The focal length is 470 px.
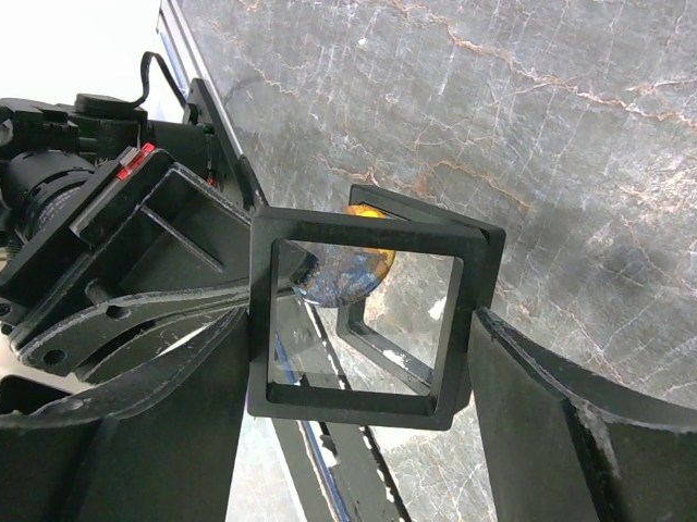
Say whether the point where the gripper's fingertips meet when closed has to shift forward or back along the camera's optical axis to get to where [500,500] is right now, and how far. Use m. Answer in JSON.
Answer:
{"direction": "back", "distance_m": 0.041}

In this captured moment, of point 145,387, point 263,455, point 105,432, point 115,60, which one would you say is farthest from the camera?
point 115,60

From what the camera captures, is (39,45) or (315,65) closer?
(315,65)

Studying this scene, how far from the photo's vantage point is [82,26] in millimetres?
635

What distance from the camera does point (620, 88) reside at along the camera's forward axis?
164 millimetres

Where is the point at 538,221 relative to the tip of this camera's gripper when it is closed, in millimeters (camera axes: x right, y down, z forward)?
(75, -34, 43)

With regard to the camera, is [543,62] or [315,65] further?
[315,65]

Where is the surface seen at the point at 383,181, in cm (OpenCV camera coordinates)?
(2.1, -4.7, 27.4)

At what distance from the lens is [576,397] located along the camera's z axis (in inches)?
3.00

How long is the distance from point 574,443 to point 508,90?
17.1 cm

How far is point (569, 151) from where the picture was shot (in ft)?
0.59

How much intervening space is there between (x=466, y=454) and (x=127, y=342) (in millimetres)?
167

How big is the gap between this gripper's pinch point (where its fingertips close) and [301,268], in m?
0.03

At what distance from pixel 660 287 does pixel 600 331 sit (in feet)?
0.09

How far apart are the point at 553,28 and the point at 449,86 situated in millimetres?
57

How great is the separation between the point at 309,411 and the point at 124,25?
0.69 metres

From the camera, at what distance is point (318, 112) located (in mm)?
330

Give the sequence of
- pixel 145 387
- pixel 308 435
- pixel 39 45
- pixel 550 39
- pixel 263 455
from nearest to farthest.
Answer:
1. pixel 145 387
2. pixel 550 39
3. pixel 308 435
4. pixel 263 455
5. pixel 39 45

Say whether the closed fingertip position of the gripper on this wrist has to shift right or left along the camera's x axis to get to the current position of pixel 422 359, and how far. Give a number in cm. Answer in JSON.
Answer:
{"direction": "right", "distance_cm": 2.1}

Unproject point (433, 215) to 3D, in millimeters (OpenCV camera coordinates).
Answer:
(32, -17, 175)

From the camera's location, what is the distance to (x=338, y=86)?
309mm

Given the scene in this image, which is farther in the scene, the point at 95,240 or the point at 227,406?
the point at 95,240

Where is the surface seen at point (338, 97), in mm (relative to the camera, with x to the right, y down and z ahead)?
(-6, -107, 309)

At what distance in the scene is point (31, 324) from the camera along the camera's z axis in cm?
19.0

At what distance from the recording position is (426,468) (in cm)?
25.4

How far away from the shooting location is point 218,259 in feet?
0.62

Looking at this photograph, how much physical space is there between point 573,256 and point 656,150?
0.05m
